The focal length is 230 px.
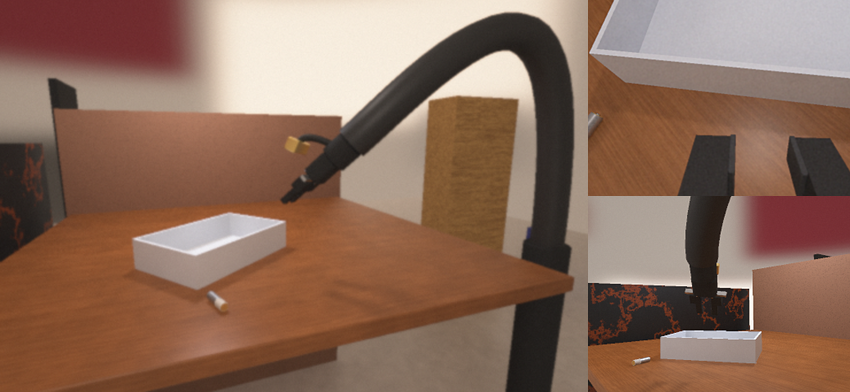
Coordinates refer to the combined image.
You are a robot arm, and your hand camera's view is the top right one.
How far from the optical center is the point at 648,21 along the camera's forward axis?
30.6cm

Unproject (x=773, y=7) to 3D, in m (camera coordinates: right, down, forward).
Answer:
(0.070, -0.115, 0.286)

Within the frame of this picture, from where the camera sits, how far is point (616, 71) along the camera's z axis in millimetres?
257

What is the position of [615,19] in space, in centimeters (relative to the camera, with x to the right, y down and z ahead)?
(-10.7, -8.2, 24.7)

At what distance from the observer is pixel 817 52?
0.829ft

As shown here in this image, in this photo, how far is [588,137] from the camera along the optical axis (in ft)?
0.848

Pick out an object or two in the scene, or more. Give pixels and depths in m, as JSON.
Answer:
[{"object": "bin", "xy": [765, 30], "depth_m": 0.276}]

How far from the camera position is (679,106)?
26.0cm

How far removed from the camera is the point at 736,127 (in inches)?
9.45

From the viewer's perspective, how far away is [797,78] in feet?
0.625

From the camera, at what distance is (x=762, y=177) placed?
0.218 metres

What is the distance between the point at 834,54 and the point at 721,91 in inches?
5.19
